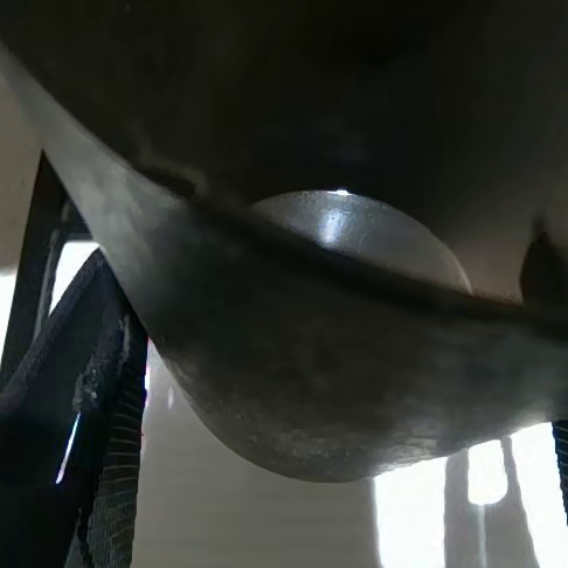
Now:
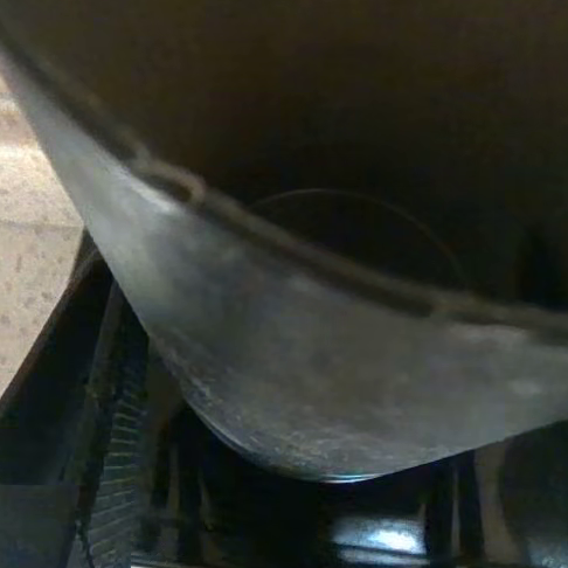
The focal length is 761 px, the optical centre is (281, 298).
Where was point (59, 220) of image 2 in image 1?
hidden
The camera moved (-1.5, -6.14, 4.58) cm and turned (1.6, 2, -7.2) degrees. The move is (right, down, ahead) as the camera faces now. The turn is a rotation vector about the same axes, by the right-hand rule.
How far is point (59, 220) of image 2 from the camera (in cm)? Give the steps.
Match in image 1: hidden, so can't triangulate
Estimated depth ≈ 24.7 cm
